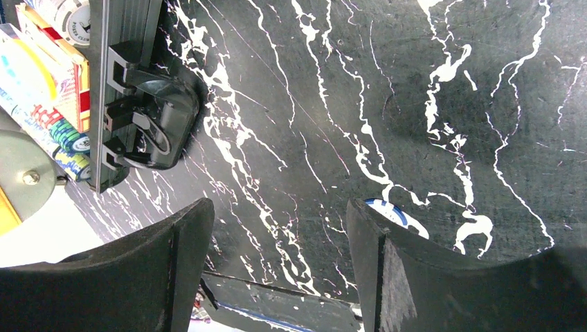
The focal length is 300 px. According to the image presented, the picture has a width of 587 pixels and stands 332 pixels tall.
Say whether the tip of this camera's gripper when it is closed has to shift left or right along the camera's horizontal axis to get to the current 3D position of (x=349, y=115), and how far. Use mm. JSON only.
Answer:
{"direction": "right", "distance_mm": 44}

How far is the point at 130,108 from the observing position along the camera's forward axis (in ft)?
0.89

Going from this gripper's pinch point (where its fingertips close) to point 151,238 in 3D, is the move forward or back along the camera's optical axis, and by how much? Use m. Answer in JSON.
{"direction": "back", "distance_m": 0.059}

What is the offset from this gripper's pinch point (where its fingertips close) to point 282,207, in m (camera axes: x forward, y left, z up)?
(0.129, 0.003, -0.018)

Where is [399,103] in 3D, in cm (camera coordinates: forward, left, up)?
(17.3, -6.1, 3.8)

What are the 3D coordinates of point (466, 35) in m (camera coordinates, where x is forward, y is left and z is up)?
(0.141, -0.082, 0.063)

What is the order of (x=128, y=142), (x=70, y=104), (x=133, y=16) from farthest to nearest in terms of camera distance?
1. (x=128, y=142)
2. (x=70, y=104)
3. (x=133, y=16)

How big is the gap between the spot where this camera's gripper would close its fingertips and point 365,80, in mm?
90

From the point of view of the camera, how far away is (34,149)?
47.5 centimetres

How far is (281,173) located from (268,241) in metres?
0.10

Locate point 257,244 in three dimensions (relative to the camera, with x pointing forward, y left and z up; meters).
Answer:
(0.334, 0.041, -0.084)

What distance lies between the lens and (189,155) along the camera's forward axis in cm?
31.5

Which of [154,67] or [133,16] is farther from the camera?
[154,67]

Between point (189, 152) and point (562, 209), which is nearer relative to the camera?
point (562, 209)

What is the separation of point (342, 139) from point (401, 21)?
0.263ft

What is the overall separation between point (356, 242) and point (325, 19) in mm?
126

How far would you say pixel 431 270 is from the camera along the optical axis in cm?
5.9

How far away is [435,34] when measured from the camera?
5.79 inches

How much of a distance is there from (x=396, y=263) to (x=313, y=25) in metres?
0.15

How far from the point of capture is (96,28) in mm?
202

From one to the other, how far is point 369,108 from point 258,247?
0.705 ft

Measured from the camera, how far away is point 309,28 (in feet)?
0.59

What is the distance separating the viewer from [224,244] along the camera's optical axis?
37.5 centimetres

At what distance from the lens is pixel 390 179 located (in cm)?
20.2

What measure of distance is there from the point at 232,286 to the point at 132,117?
271 millimetres

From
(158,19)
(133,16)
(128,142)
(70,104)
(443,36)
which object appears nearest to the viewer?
(443,36)

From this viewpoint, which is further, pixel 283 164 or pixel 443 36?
pixel 283 164
